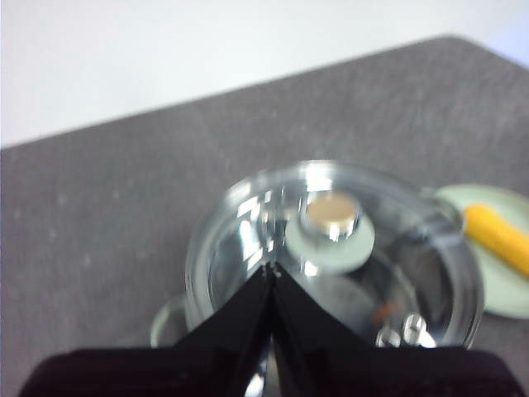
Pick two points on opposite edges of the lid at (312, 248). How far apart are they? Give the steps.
Real size ≈ 24.7 cm
Endpoints: (193, 236), (475, 266)
Apparent size = √((475 - 193)² + (266 - 236)²) = 284 px
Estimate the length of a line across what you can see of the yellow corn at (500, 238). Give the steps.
Real size ≈ 4.1 cm
Endpoints: (491, 251), (510, 224)
Apparent size = √((510 - 491)² + (251 - 224)²) = 33 px
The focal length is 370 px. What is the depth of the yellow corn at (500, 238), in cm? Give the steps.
Depth = focal length · real size / apparent size = 370 · 4.1 / 33 = 46.0 cm
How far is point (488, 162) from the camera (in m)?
0.599
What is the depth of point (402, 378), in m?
0.052
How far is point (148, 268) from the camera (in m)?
0.489
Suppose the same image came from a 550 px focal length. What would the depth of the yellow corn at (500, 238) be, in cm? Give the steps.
Depth = focal length · real size / apparent size = 550 · 4.1 / 33 = 68.3 cm
